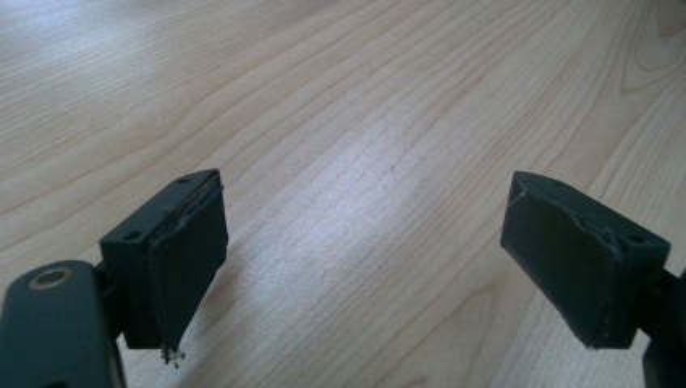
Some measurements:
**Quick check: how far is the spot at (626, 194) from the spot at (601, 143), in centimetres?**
That's roughly 3 centimetres.

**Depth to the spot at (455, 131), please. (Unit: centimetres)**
It's roughly 15 centimetres from the lens.

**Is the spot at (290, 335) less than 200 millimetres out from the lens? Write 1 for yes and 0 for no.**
1

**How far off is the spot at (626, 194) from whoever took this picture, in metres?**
Roughly 0.15 metres from the viewpoint.

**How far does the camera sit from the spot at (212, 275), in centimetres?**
9 centimetres from the camera.

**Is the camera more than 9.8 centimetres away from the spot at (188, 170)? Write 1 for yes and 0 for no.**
1

